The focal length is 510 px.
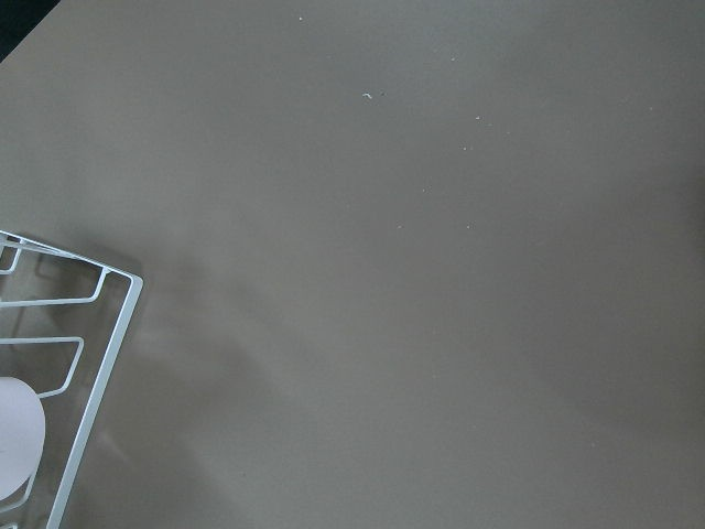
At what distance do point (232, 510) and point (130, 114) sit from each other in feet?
1.050

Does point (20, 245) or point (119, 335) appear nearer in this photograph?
point (20, 245)

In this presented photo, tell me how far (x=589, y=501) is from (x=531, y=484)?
1.51 inches

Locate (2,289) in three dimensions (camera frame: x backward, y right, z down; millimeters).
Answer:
(-416, -285, 18)

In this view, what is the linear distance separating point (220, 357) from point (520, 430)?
0.221 metres

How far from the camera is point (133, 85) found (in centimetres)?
42.2

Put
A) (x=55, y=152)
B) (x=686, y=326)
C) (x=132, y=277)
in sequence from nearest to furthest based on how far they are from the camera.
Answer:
(x=686, y=326) → (x=132, y=277) → (x=55, y=152)

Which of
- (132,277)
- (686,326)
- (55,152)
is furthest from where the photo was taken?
(55,152)

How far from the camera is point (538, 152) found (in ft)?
1.212

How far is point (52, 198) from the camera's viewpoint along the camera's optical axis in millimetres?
420

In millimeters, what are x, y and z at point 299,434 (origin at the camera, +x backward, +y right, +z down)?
(-370, -39, 121)

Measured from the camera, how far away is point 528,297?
359 millimetres

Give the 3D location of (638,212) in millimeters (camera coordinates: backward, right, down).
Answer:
(-355, 198, -38)

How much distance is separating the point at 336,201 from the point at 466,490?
0.225 m

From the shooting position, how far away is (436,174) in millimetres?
378

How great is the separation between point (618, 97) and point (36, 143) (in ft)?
1.508

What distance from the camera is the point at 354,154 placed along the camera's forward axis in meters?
0.388

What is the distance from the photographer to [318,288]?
38.0cm

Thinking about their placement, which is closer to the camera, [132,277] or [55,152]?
[132,277]

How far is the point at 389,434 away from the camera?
0.361 m

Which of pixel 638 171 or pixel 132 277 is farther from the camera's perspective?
pixel 132 277

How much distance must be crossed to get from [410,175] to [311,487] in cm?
23.7

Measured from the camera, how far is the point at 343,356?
1.221ft
